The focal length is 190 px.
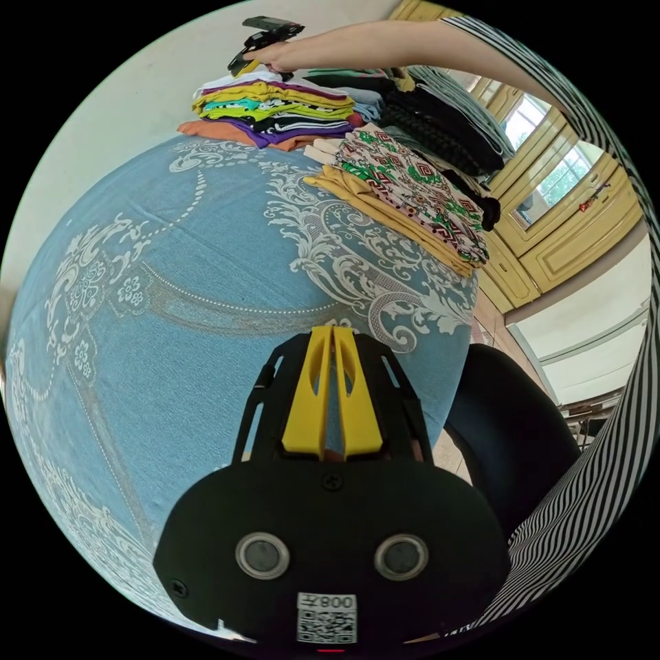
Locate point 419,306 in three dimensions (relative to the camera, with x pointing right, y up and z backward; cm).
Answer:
(13.5, 4.7, -28.6)

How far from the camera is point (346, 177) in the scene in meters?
0.313

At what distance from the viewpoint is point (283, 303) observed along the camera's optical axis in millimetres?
238

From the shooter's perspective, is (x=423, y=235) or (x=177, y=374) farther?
(x=423, y=235)

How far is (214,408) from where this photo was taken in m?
0.176

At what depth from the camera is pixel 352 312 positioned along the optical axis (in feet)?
0.847

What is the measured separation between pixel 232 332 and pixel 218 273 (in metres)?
0.088

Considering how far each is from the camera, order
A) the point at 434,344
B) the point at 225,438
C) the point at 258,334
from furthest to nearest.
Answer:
the point at 434,344, the point at 258,334, the point at 225,438

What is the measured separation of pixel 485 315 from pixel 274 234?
5.620ft

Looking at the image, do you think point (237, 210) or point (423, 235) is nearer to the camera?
point (237, 210)

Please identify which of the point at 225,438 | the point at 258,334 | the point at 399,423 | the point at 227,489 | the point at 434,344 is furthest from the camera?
the point at 434,344

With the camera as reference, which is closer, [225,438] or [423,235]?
[225,438]

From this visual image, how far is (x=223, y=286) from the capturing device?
0.221 m

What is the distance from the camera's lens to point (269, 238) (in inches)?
10.36

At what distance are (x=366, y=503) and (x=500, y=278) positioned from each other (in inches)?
73.28

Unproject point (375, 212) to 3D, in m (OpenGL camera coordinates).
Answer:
(0.082, 0.240, -0.328)

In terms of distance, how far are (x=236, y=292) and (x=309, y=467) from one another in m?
0.229

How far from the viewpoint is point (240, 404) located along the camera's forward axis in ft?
0.608

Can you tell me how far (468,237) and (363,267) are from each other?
0.233 meters

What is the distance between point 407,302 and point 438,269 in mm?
127

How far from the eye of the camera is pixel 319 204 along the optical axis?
12.43 inches

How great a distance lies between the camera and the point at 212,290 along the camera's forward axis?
21.5cm

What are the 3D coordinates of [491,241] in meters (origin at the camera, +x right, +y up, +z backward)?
(1.168, 0.699, -1.042)
